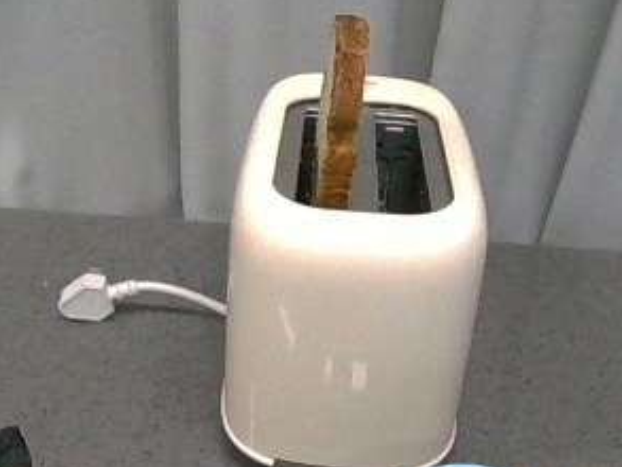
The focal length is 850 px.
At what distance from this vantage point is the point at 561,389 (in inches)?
22.21

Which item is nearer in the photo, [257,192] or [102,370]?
[257,192]

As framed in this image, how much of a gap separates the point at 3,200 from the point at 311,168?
1.292ft

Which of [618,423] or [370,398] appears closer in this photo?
[370,398]

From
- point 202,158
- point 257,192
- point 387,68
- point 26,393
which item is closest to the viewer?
point 257,192

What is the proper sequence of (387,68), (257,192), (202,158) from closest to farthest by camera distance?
(257,192) < (387,68) < (202,158)

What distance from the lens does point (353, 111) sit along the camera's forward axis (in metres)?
0.401

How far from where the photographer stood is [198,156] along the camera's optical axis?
2.351 feet

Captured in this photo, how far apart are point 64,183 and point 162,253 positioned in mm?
125

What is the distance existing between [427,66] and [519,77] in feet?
0.233

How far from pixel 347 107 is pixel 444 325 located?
11.7 cm

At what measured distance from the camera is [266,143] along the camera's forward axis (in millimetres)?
479

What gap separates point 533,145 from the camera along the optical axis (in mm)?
699

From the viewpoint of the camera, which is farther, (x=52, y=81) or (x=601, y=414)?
(x=52, y=81)

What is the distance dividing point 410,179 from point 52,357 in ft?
0.867

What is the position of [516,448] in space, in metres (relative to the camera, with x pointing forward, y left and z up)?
(0.511, -0.126, -0.132)

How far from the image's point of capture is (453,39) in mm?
638

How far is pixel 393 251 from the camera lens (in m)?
0.399

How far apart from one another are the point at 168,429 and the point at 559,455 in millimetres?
238

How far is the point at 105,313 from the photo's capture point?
23.57 inches

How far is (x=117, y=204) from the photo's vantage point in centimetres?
74.9

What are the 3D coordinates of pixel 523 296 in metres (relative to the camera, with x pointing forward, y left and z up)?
(0.662, -0.166, -0.049)

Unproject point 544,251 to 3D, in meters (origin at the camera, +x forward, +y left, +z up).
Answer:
(0.724, -0.198, -0.016)
